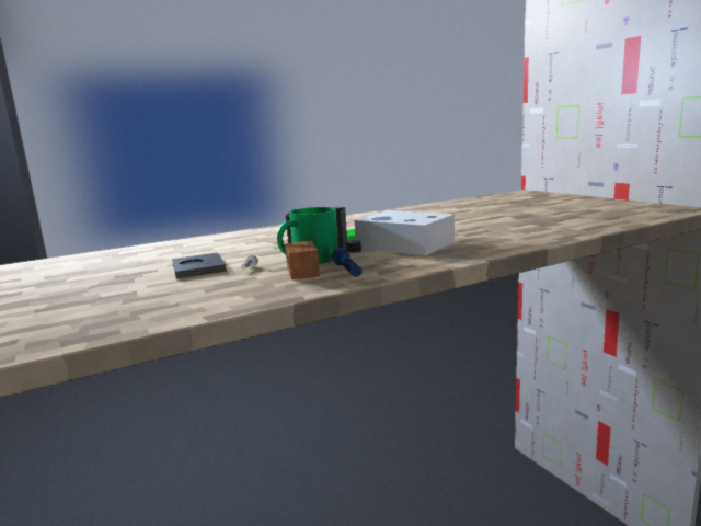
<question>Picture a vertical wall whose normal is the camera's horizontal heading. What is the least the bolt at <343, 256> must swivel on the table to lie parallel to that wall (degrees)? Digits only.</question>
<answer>75</answer>
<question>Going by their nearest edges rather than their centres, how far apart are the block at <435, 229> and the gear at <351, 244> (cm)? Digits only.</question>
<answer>0.8</answer>
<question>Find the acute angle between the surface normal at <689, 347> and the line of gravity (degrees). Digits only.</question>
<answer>90</answer>
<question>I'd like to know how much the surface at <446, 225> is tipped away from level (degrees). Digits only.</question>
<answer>89</answer>
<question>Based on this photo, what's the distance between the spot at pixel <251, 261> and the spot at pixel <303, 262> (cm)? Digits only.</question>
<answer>11.4</answer>
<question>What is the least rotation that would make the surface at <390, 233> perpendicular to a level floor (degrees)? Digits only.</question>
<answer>0</answer>
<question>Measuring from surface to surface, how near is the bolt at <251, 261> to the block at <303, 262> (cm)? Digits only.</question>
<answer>5.0</answer>
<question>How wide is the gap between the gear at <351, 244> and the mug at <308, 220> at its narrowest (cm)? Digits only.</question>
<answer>2.3</answer>
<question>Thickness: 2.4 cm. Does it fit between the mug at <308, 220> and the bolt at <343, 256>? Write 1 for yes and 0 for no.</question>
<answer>0</answer>
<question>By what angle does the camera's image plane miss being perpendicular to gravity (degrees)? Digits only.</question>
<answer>75</answer>
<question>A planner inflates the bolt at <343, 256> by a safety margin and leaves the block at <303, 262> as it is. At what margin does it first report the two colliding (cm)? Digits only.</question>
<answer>2.7</answer>
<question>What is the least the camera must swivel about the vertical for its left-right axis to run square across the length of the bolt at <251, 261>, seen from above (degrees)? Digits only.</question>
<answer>15</answer>
